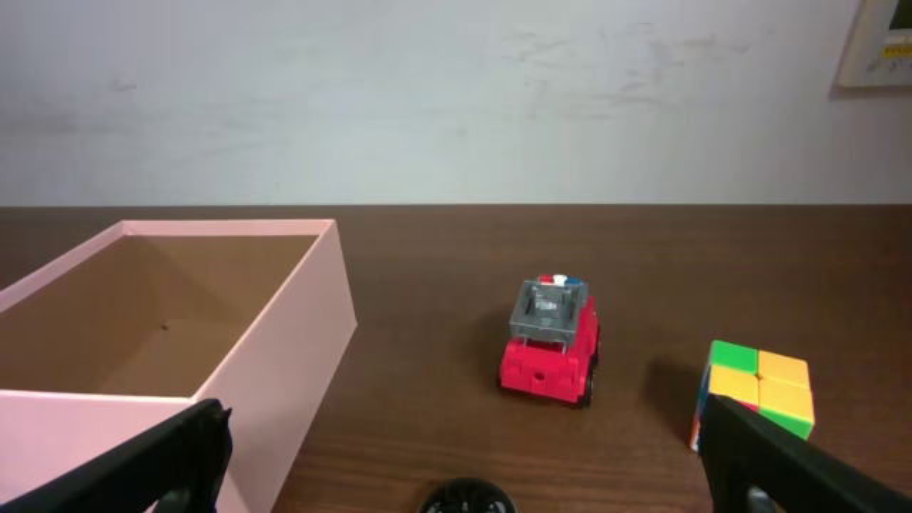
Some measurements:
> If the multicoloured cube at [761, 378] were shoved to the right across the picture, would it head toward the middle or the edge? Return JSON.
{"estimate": "the edge"}
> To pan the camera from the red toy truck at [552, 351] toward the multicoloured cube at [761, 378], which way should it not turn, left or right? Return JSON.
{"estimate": "left"}
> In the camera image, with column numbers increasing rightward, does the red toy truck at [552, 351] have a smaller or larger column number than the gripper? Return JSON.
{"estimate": "larger"}
